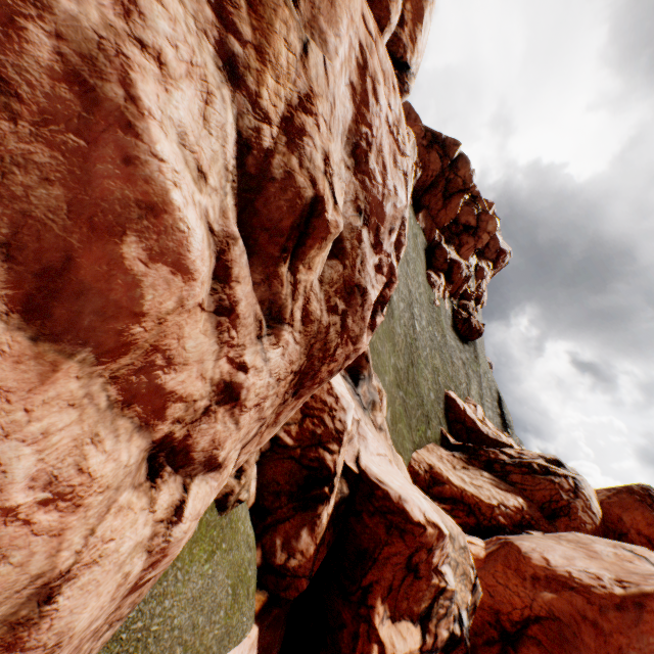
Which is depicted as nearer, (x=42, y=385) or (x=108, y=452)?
(x=42, y=385)

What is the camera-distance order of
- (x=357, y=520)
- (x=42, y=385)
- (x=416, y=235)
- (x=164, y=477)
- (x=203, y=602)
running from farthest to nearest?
(x=416, y=235)
(x=357, y=520)
(x=203, y=602)
(x=164, y=477)
(x=42, y=385)

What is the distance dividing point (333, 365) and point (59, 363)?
2899mm

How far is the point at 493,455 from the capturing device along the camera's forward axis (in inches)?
1268

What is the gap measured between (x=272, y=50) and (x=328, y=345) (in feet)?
8.90

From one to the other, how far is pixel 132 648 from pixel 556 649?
719 inches

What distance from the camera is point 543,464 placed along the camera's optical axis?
1184 inches

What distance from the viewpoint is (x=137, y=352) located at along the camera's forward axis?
6.57ft

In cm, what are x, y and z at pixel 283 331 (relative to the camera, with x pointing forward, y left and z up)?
(327, 43, -5)

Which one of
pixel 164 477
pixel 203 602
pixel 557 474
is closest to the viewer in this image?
pixel 164 477

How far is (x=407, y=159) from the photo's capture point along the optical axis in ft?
14.5

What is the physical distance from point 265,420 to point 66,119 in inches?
118

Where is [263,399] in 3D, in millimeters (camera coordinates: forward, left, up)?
(3303, 645, -728)

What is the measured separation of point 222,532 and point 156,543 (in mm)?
3629

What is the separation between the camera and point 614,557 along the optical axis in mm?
17500

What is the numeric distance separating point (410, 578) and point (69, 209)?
11.1 meters

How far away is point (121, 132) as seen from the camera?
5.44ft

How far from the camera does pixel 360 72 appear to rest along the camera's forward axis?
357 centimetres

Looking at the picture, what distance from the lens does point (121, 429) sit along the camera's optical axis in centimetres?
212

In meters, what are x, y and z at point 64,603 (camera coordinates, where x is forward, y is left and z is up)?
(2.01, 1.61, -1.70)

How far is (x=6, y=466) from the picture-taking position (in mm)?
1633

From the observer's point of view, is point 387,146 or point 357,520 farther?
point 357,520

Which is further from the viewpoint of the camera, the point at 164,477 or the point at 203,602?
the point at 203,602
